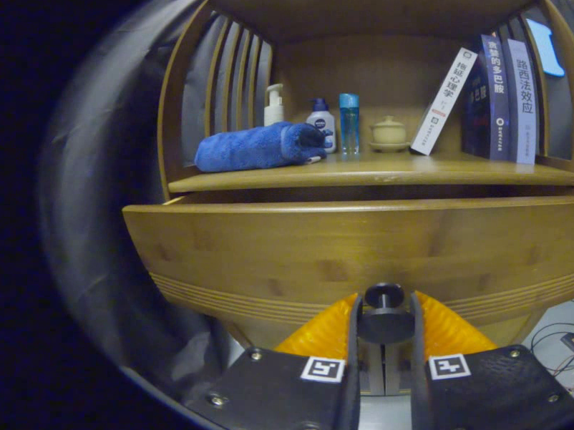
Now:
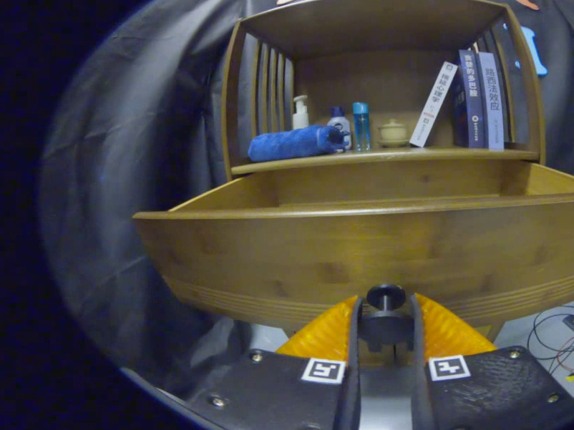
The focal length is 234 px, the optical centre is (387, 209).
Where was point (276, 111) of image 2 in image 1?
[243, 105]
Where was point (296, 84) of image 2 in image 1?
[274, 72]
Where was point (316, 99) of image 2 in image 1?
[297, 90]
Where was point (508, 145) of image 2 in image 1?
[540, 160]
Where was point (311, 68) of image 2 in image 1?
[294, 54]
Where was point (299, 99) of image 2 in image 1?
[273, 89]
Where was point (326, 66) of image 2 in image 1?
[311, 51]
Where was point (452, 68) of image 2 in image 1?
[471, 56]
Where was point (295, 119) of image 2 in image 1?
[267, 114]
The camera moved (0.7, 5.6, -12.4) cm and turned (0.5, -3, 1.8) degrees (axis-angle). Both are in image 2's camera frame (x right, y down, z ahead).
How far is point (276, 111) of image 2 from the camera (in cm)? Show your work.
Same point in image 1: (243, 105)
Lens distortion: too large to triangulate
Depth by eye ≈ 49.2 cm
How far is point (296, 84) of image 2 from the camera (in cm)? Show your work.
Same point in image 1: (274, 72)
Lens distortion: too large to triangulate
Depth by eye ≈ 58.7 cm
